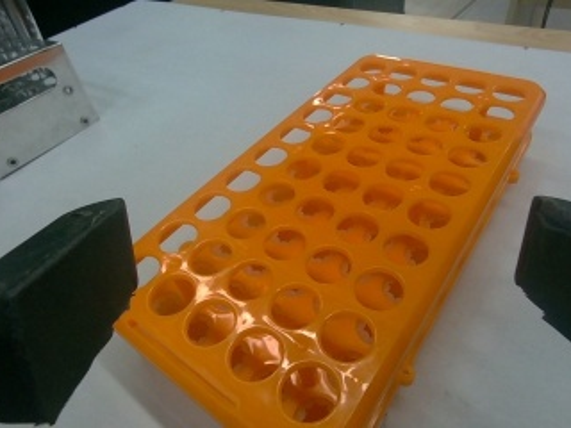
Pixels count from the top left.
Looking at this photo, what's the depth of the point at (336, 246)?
About 6.3 inches.
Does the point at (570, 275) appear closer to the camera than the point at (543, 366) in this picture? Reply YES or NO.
YES.
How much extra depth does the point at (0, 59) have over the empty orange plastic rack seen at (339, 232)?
About 5.7 inches.
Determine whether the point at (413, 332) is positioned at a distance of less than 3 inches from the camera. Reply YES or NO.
NO.
